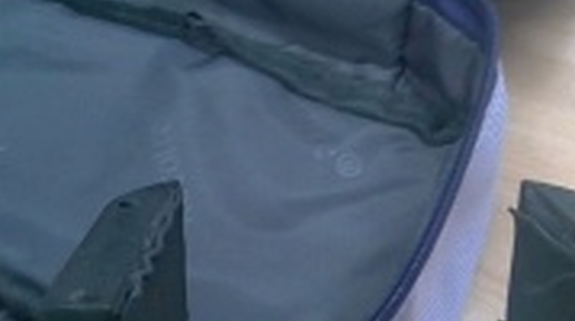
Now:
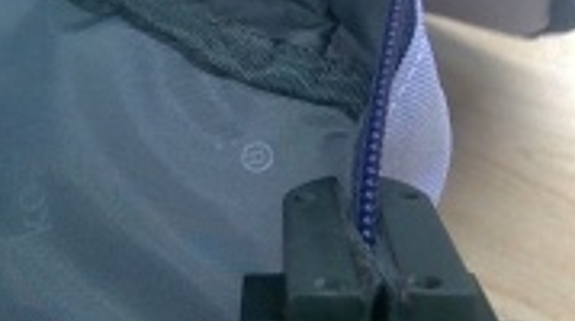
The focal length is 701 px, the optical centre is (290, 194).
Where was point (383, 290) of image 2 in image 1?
on the gripper
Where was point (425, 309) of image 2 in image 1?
on the gripper
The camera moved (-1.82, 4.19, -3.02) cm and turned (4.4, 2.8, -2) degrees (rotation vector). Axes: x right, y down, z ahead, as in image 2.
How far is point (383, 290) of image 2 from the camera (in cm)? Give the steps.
Match in image 1: it moves with the camera, so can't triangulate
Depth ~ 8.3 cm
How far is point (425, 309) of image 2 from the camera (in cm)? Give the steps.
Match in image 1: it moves with the camera, so can't triangulate
Depth ~ 7.7 cm
